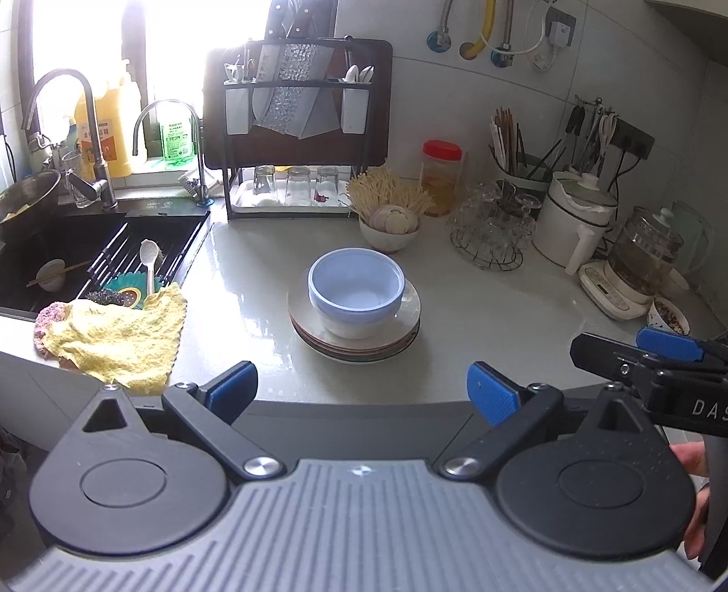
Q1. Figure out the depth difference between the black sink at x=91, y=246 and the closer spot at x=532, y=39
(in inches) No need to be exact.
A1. 5

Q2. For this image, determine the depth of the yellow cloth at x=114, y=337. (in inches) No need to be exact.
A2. 16

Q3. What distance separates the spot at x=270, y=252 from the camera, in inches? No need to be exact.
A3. 24

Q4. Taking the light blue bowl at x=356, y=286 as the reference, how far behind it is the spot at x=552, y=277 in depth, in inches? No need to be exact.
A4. 8

